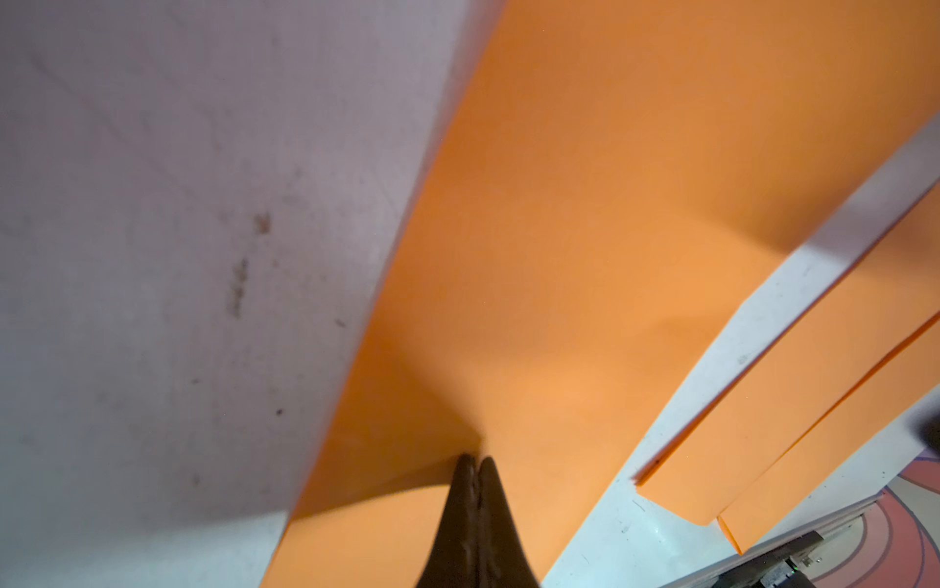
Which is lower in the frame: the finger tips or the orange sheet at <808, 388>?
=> the finger tips
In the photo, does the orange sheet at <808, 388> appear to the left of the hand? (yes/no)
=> no
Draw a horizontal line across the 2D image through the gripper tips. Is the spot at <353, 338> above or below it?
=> above
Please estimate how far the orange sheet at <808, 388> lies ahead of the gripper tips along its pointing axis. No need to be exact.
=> about 6 centimetres
